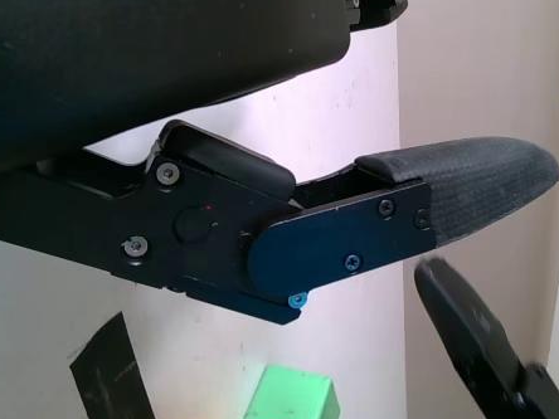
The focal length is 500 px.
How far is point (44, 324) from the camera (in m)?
0.095
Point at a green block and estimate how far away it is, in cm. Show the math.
Pixel: (292, 402)
Endpoints: (253, 399), (338, 418)
Apparent size = sqrt((338 - 253)**2 + (418 - 399)**2) = 87 px
Physical size ~ 3.1 cm
Distance from the camera = focal length * physical size / apparent size = 500 * 3.1 / 87 = 17.8 cm
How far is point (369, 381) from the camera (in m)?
0.294
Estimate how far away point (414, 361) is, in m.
0.432
